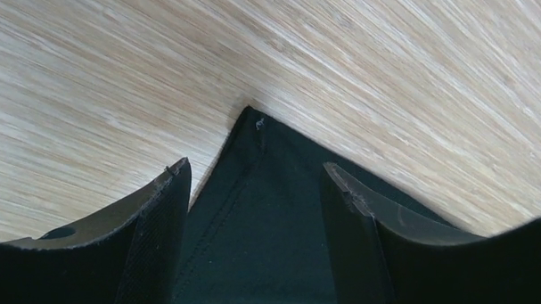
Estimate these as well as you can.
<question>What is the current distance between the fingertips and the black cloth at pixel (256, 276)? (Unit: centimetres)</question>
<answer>10.2 centimetres</answer>
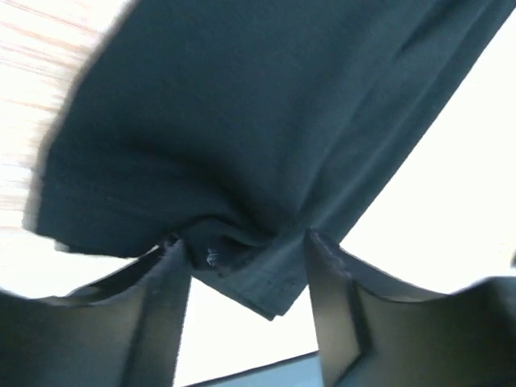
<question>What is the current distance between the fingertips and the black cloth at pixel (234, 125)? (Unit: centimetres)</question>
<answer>5.1 centimetres</answer>
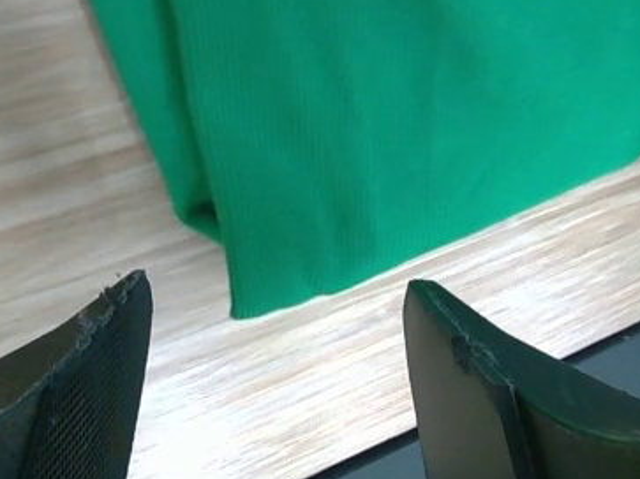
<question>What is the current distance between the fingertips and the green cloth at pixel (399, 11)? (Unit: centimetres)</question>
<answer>7.4 centimetres</answer>
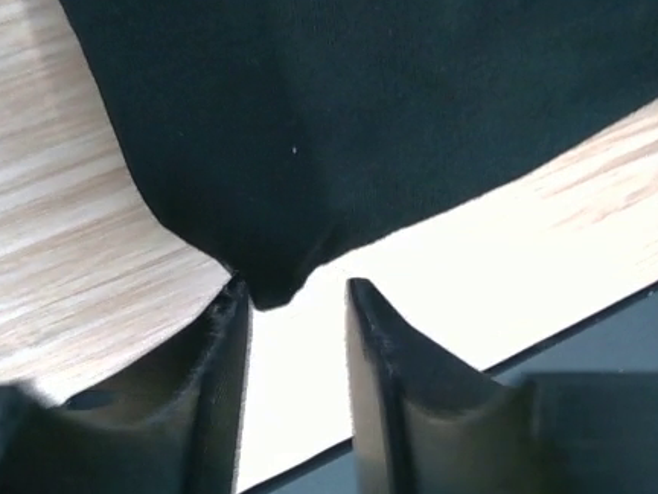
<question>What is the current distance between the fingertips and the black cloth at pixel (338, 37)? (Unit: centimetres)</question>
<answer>6.2 centimetres</answer>
